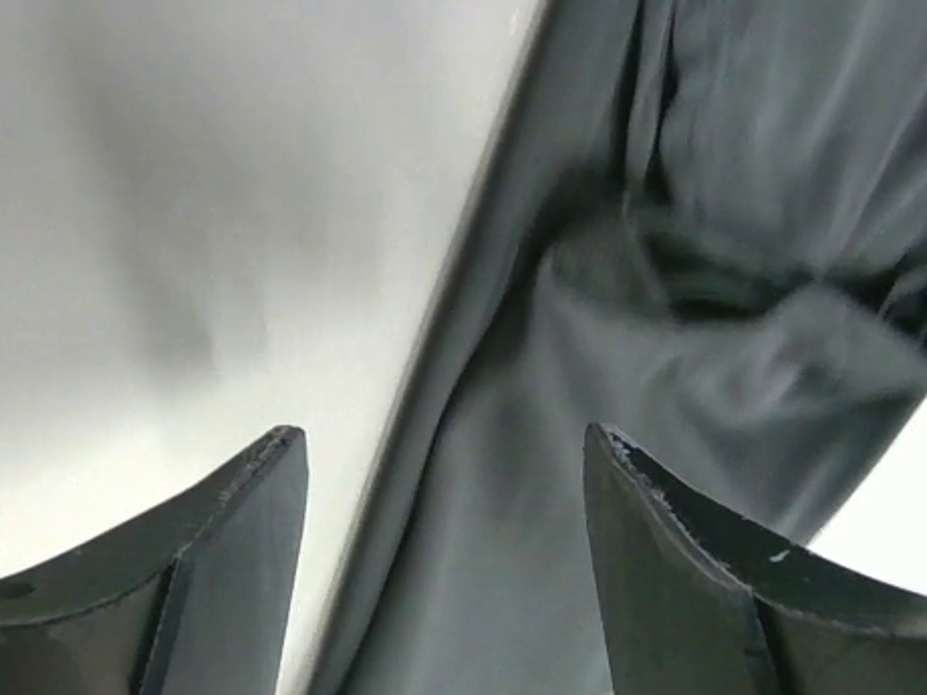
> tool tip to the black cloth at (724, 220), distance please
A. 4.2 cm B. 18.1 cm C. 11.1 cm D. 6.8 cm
C.
